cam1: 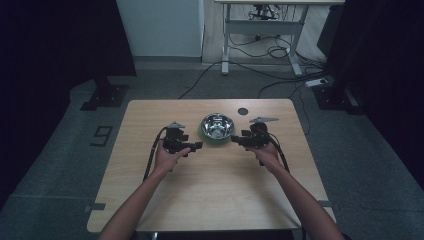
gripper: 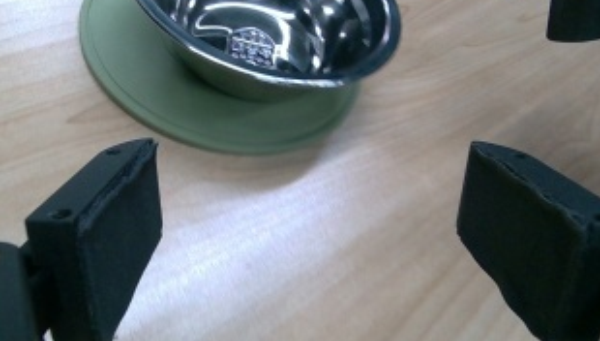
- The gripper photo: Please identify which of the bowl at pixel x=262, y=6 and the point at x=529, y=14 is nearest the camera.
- The bowl at pixel x=262, y=6 is closest.
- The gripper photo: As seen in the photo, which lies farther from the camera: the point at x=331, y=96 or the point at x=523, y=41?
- The point at x=523, y=41 is deeper.
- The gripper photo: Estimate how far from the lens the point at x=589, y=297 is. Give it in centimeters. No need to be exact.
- Looks like 8 cm.
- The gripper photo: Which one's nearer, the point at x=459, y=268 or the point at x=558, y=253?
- Should be the point at x=558, y=253.
